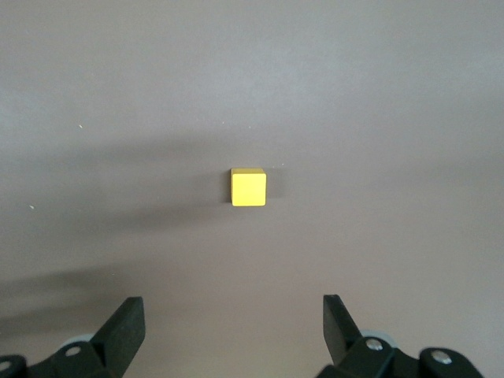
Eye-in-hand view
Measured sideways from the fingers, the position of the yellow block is 0.4 cm right.
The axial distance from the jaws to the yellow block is 29.9 cm.
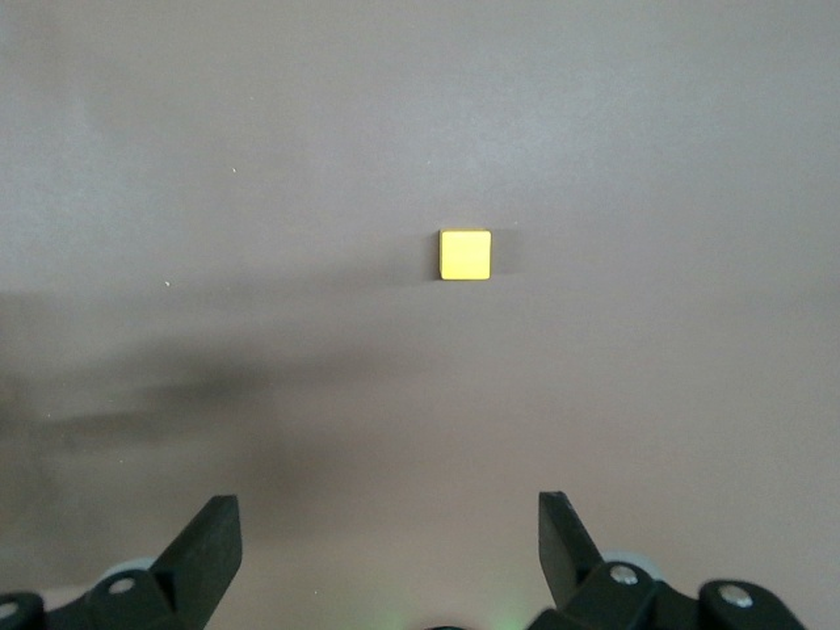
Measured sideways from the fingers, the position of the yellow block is 5.8 cm right.
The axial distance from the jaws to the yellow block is 37.8 cm.
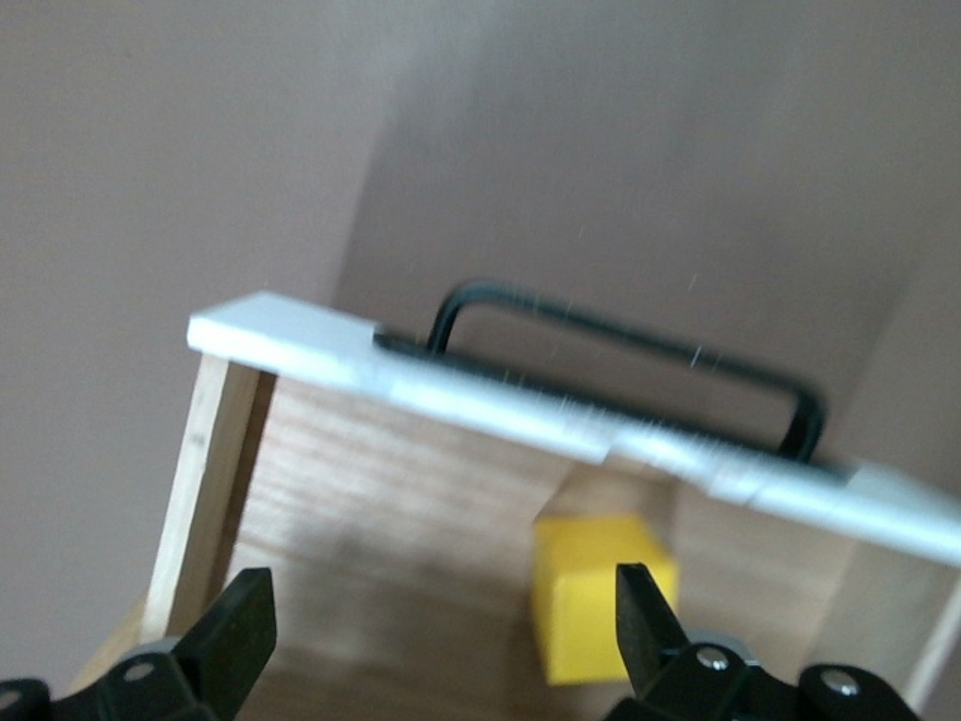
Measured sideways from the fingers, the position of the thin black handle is 13.9 cm right.
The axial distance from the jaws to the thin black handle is 6.8 cm.
